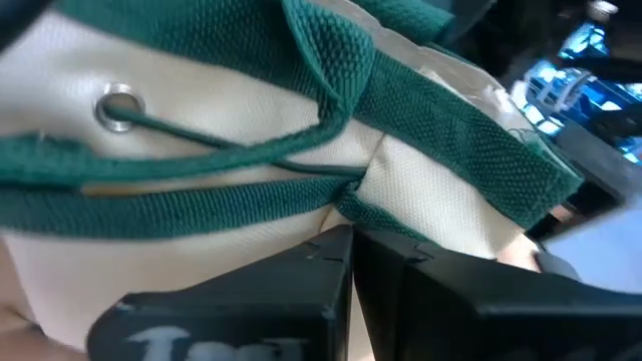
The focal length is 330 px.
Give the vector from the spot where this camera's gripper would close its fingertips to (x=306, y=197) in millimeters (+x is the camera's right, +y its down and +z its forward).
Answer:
(-16, -14, 7)

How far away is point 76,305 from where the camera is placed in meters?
0.12

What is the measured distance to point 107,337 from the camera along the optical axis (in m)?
0.04

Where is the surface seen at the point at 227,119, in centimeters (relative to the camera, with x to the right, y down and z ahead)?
(-3.2, -2.2, 10.9)

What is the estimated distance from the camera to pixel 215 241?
0.12 metres

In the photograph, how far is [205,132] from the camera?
107 millimetres

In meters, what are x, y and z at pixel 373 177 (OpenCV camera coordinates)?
(0.018, -0.002, 0.118)

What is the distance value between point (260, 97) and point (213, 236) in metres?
0.05

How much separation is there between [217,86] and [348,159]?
0.169ft

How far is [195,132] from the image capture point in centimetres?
10.7

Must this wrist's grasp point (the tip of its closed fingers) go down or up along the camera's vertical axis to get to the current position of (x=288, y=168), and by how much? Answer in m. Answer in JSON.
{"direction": "up", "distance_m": 0.024}

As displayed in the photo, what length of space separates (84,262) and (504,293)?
0.422 feet

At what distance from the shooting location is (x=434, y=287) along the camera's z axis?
0.05m

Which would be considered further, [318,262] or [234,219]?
[234,219]

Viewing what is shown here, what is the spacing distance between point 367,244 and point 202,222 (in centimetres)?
5.7

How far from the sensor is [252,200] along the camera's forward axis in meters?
0.11

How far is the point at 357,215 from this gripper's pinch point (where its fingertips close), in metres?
0.01

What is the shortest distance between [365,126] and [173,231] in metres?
0.08

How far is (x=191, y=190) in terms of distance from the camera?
0.353 ft

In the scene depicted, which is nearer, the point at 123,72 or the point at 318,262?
the point at 318,262

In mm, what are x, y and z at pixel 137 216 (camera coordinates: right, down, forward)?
(-61, 11, 106)

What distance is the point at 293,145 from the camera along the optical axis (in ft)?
0.36

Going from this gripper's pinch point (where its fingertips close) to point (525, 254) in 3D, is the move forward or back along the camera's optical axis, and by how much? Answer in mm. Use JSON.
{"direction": "forward", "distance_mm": 227}

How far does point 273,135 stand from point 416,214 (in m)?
0.06
